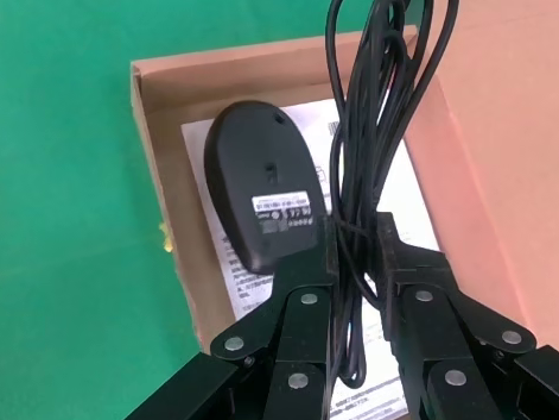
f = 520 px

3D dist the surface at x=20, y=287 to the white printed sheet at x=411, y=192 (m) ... 0.234
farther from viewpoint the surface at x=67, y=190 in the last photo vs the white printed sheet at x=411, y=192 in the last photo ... white printed sheet at x=411, y=192 in the last photo
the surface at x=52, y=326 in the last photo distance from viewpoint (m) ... 0.268
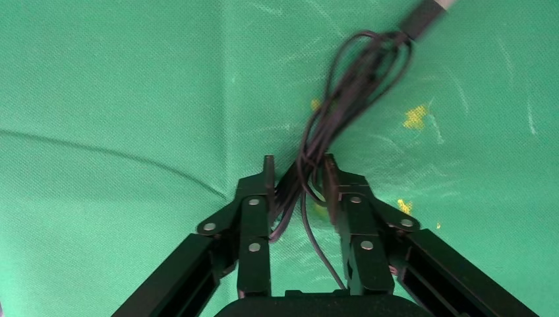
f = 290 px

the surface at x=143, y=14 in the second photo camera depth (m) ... 0.157
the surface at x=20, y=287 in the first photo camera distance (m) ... 0.269
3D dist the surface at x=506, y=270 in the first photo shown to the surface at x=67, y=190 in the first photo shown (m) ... 0.250
